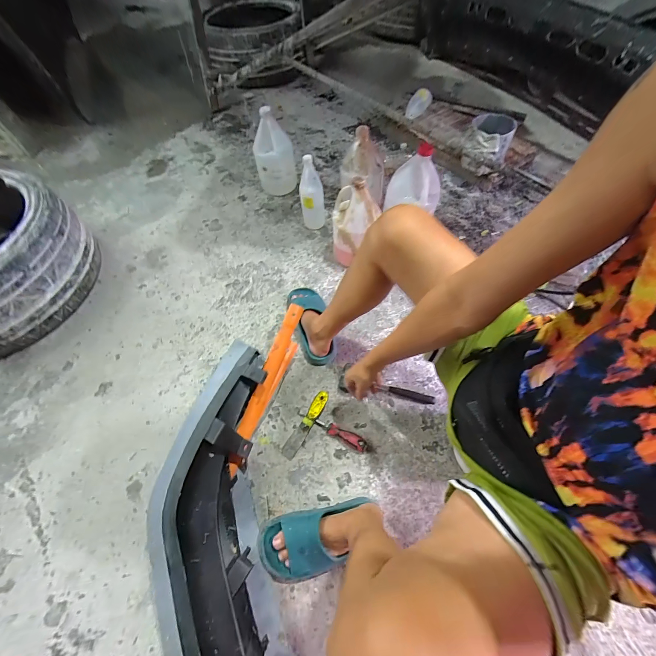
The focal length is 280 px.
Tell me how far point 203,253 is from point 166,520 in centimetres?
86.1

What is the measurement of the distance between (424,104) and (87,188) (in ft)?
5.082

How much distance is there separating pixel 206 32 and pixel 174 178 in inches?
33.00

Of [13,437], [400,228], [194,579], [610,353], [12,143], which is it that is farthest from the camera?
[12,143]

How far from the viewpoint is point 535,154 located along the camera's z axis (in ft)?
3.902

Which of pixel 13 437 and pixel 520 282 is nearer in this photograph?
pixel 520 282

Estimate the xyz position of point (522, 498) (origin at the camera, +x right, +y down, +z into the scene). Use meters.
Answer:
(0.242, 0.211, 0.353)

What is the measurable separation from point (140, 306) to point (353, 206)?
2.574 feet

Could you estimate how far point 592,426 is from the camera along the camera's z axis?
295 millimetres

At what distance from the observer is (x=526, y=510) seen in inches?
13.49

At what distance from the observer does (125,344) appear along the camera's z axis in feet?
2.966

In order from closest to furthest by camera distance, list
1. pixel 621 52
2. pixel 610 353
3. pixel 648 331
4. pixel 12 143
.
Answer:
pixel 648 331, pixel 610 353, pixel 621 52, pixel 12 143

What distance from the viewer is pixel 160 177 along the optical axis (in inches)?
52.18

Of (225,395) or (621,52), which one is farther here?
(621,52)

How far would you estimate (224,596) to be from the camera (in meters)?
0.551

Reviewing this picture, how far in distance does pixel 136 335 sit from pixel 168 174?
34.58 inches

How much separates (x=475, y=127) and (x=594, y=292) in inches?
39.14

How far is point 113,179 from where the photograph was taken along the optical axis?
1.253 metres

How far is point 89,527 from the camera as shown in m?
0.669

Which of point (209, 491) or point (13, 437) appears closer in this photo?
point (209, 491)

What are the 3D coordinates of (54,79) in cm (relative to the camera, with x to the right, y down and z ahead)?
(-128.1, -116.1, 133.2)

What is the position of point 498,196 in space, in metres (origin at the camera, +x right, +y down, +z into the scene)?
(0.691, -0.532, 1.154)

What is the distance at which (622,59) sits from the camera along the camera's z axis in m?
1.084
